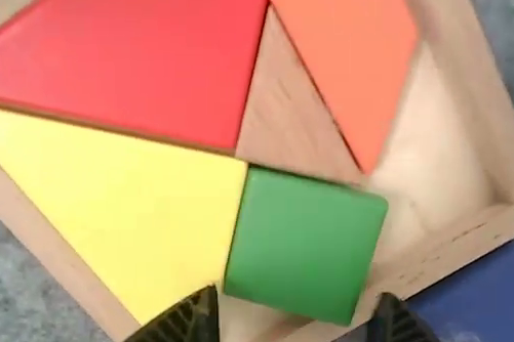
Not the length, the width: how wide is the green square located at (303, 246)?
3.7 centimeters

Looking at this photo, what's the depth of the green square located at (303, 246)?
12.3 centimeters

